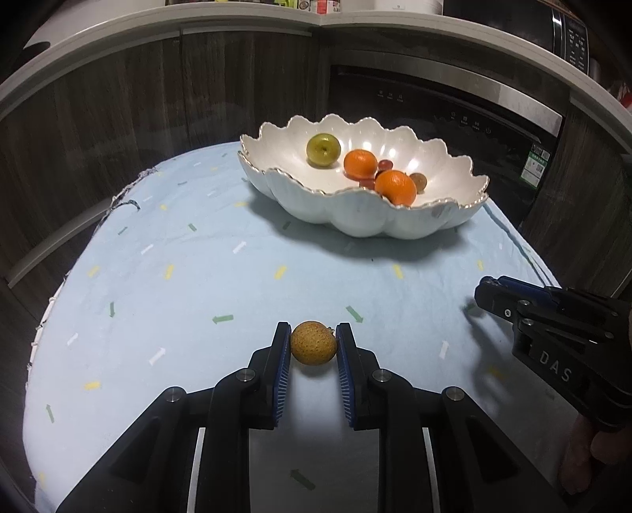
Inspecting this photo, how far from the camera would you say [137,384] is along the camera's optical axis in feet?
0.369

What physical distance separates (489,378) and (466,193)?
0.198 meters

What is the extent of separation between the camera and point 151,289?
167 millimetres

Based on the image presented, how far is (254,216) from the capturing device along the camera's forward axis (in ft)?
0.795

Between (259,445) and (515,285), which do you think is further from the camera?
(515,285)

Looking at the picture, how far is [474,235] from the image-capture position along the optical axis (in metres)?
0.240

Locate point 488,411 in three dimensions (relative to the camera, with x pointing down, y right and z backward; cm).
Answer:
(9.5, 11.6, -10.7)

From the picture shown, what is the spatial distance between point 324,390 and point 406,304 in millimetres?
90

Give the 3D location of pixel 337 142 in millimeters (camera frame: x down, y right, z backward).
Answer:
(-173, 35, -302)

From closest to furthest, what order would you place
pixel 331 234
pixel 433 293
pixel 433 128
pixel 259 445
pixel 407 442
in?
1. pixel 407 442
2. pixel 259 445
3. pixel 433 293
4. pixel 331 234
5. pixel 433 128

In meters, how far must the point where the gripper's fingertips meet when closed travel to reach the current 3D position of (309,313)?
0.034

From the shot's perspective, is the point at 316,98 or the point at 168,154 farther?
the point at 316,98

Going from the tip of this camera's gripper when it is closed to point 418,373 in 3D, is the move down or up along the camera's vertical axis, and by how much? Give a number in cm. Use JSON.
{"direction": "down", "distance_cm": 3.2}

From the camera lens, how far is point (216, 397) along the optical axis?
0.063 meters

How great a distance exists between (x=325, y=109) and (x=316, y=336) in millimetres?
710

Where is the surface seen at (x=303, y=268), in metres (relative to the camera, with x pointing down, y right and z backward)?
(0.000, -0.007, -0.194)

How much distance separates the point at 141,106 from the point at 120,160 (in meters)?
0.122

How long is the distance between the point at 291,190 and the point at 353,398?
5.70 inches

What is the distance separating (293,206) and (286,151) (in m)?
0.168

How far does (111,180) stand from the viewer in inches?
14.00

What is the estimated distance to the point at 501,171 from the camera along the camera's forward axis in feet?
1.179

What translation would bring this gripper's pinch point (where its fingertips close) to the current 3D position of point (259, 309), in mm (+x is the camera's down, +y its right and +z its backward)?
(-6, -37, -34)

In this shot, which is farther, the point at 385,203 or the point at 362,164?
the point at 362,164

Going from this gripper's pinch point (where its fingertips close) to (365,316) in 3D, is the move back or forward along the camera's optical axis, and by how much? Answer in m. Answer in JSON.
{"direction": "forward", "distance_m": 0.033}

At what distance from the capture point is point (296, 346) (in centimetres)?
10.9

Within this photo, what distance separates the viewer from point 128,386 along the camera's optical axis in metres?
0.110

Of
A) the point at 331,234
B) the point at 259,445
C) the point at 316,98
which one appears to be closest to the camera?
the point at 259,445
